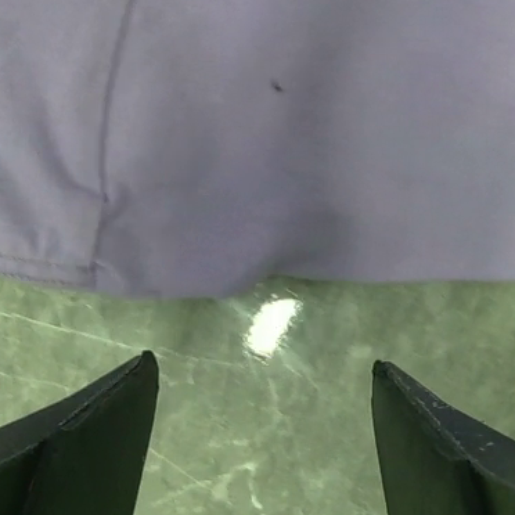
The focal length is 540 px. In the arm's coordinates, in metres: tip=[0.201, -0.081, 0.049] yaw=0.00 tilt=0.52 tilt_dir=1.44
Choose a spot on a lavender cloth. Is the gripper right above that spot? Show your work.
Lavender cloth: at (152, 133)
Spot straight below the gripper: (259, 312)
Gap right in the image ≈ -0.032 m
Gap up in the image ≈ 0.060 m
Image right, in the arm's axes = (cos(yaw), sin(yaw)) = (cos(0.00), sin(0.00)) = (1.000, 0.000)
Image up, in the arm's axes = (-sin(yaw), cos(yaw)) = (0.000, 1.000)
Move = gap right × image right + gap up × image up = -0.032 × (1.000, 0.000) + 0.060 × (0.000, 1.000) = (-0.032, 0.060) m
Target = tip + move = (0.201, -0.081) + (-0.032, 0.060) = (0.169, -0.021) m
Length of the move = √((-0.032)² + 0.060²) = 0.068 m
Lined up (within 0.02 m)? 0.068 ≥ 0.02, so no
